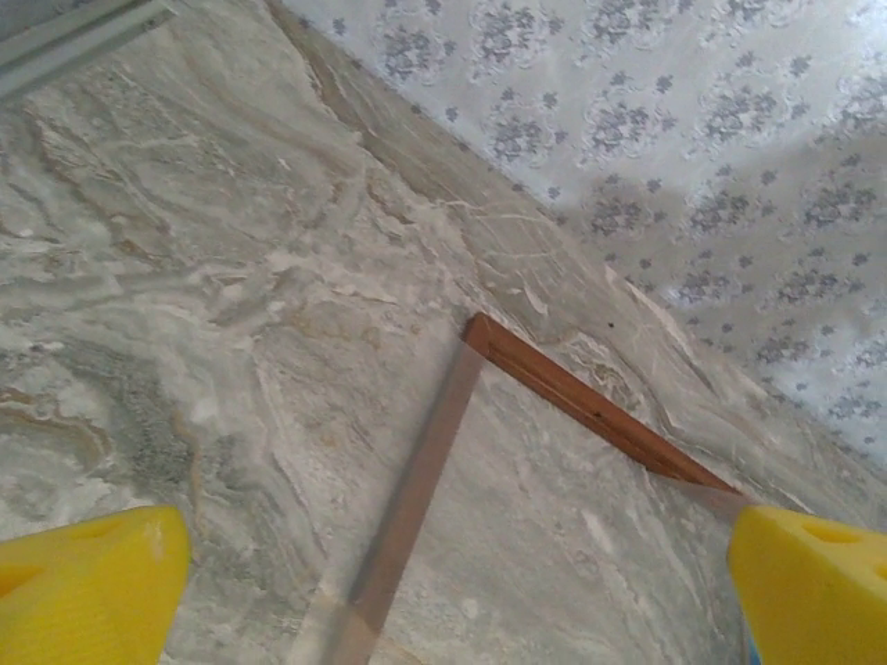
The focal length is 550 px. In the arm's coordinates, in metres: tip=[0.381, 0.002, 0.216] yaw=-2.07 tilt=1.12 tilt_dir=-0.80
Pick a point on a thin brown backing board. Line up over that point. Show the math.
Thin brown backing board: pixel (488, 340)
Going straight down, the gripper lands at: (223, 628)
Error right in the picture: about 0.139 m
Error up in the picture: about 0.188 m
Picture right, in the arm's axes = (cos(yaw), sin(yaw)) = (cos(-2.07), sin(-2.07)) = (-0.479, -0.878)
Picture up, in the arm's axes = (-sin(yaw), cos(yaw)) = (0.878, -0.479)
Move = error right * picture right + error up * picture up = 0.139 * (-0.479, -0.878) + 0.188 * (0.878, -0.479) = (0.098, -0.212) m
Goal = tip + move = (0.381, 0.002) + (0.098, -0.212) = (0.479, -0.210) m
Length of the move = sqrt(0.098^2 + (-0.212)^2) = 0.234 m
Lined up before moving (within 0.02 m)? 0.234 >= 0.02, so no
